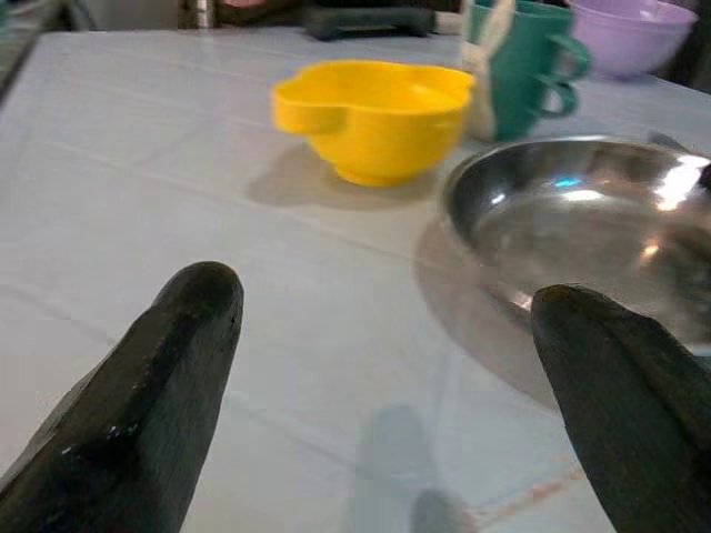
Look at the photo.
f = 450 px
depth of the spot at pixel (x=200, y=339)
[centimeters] Roughly 7.3 cm.
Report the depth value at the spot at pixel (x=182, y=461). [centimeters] Roughly 6.9 cm.
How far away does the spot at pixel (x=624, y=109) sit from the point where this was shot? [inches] Roughly 18.3 in.
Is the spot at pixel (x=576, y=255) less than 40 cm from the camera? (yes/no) Yes.
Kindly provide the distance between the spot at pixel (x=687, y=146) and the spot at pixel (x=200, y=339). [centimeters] Roughly 45.7 cm.
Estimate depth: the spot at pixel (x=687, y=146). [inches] Roughly 15.3 in.
